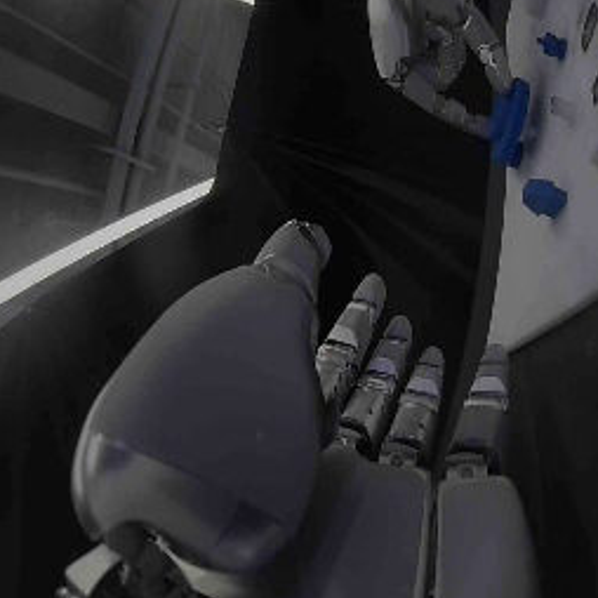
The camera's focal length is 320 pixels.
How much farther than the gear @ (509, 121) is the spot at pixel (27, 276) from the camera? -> approximately 2.8 ft
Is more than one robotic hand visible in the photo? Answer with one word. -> Yes
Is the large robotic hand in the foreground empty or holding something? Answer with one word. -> Empty
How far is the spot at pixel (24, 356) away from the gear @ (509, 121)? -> approximately 3.4 ft
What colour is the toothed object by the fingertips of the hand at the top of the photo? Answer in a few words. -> Bright blue
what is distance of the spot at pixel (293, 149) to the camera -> approximately 4.4 ft
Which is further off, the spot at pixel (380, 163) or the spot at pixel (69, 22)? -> the spot at pixel (69, 22)
